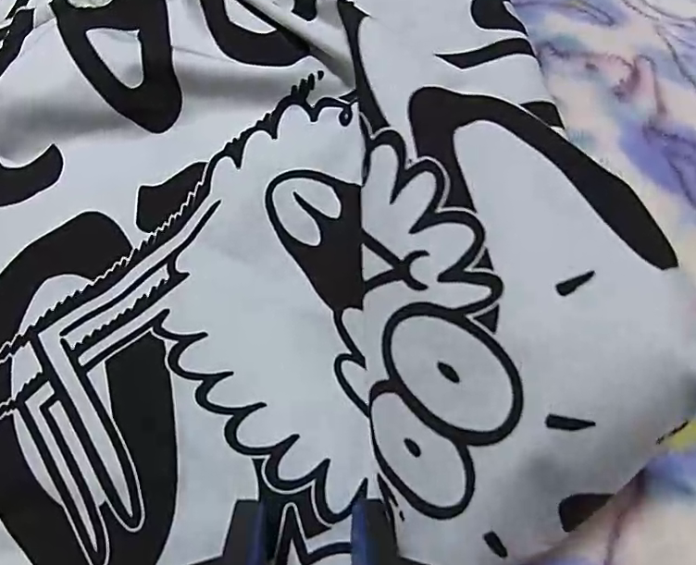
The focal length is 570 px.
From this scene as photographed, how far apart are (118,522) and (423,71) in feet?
0.440

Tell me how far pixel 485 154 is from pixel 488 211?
17 millimetres

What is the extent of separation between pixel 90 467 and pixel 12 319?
0.048 m

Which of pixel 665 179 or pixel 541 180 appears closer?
pixel 541 180

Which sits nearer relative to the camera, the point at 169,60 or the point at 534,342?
the point at 534,342

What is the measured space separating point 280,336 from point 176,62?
104 mm

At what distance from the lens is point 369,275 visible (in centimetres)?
12.4

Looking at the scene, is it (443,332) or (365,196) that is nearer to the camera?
(443,332)

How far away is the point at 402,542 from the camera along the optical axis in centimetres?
9.9

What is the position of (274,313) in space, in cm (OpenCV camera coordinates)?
(-1.6, 0.7, 12.6)

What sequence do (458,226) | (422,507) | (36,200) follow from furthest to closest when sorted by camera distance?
(36,200) → (458,226) → (422,507)

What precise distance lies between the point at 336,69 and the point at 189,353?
9.3 cm

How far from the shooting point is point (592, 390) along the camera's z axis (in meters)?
0.099

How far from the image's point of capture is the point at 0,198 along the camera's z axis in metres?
0.155

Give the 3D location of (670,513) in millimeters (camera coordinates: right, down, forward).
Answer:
(78, 51, 111)

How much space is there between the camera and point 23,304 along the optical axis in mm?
131

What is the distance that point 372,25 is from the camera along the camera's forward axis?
0.523ft

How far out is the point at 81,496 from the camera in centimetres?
10.8

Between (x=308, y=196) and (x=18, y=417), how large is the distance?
8.9 centimetres

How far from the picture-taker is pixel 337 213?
0.136 m

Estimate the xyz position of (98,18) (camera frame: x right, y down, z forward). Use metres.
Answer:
(-0.090, -0.103, 0.183)

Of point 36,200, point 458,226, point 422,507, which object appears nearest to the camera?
point 422,507

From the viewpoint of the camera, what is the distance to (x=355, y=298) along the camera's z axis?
0.126m
